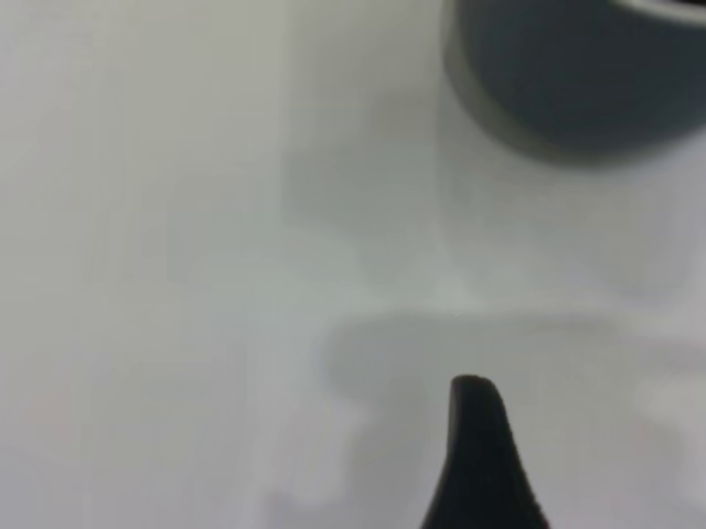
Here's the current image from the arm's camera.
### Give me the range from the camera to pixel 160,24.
24.7 centimeters

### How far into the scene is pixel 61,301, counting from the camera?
24.4 centimeters

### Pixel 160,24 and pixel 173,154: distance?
4.8 centimeters

